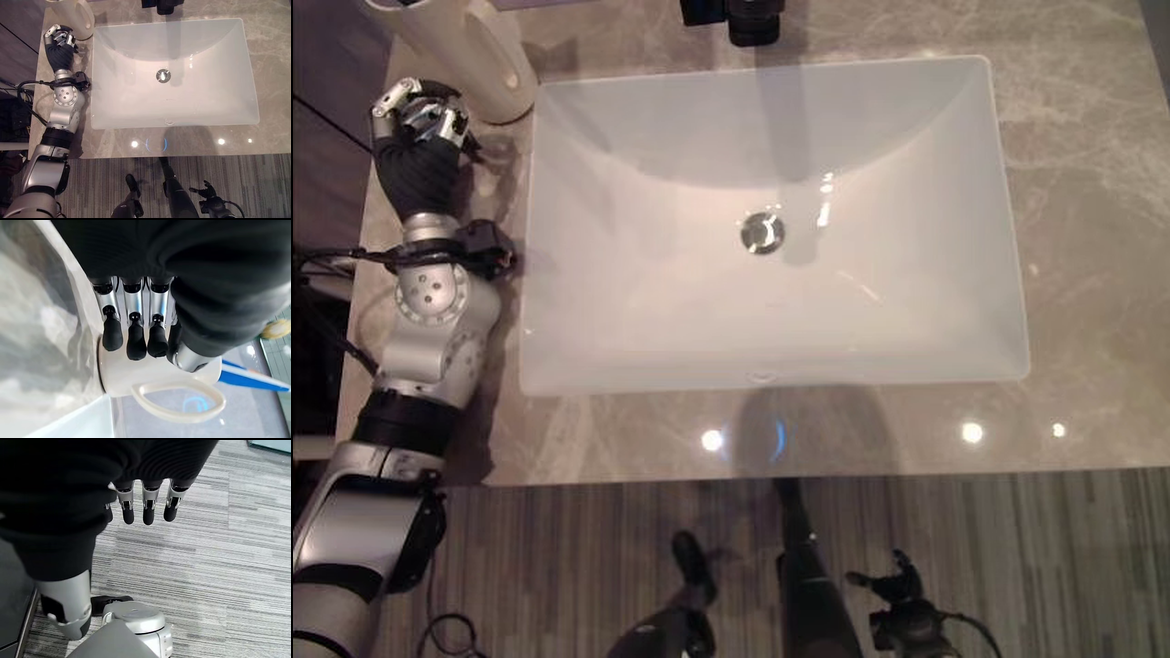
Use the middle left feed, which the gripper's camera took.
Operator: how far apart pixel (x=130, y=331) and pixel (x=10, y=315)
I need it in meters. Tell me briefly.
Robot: 0.084 meters
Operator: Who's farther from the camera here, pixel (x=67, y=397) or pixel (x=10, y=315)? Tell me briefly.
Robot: Probably pixel (x=67, y=397).
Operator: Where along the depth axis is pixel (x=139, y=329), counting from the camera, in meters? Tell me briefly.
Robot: Looks like 0.140 meters.
